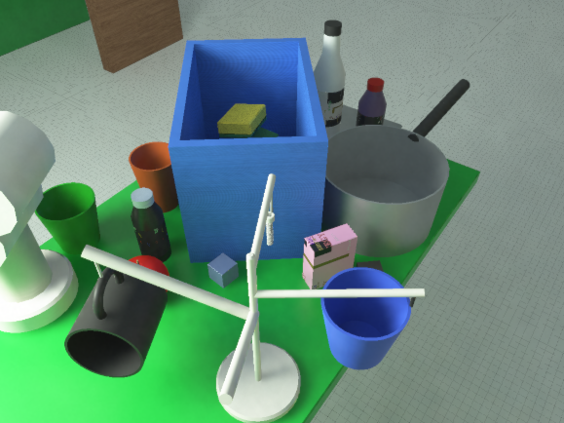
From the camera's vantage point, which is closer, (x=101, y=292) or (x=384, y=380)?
(x=101, y=292)

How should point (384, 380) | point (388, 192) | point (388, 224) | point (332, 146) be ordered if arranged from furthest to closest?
point (384, 380)
point (388, 192)
point (332, 146)
point (388, 224)

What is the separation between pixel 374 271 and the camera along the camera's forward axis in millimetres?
500

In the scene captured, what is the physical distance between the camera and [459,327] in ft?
4.787

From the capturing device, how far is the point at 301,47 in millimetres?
811

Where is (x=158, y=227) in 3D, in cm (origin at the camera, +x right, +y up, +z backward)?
(-18.0, -2.3, -71.6)

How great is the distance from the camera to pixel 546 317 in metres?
1.488

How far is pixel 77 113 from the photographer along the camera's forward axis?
7.537ft

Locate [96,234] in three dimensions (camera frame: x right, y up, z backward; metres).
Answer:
(-0.293, -0.036, -0.778)

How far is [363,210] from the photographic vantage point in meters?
0.709

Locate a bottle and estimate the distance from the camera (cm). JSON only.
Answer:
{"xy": [150, 225], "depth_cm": 70.4}

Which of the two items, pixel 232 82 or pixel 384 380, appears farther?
pixel 384 380

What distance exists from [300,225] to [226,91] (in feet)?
1.025

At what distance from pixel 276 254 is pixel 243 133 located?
0.200 m

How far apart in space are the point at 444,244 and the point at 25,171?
1448 mm

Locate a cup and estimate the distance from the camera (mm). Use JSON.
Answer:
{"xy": [363, 318], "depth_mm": 538}

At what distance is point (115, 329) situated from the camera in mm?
502

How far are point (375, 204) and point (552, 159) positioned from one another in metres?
1.698

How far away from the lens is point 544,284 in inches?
62.18
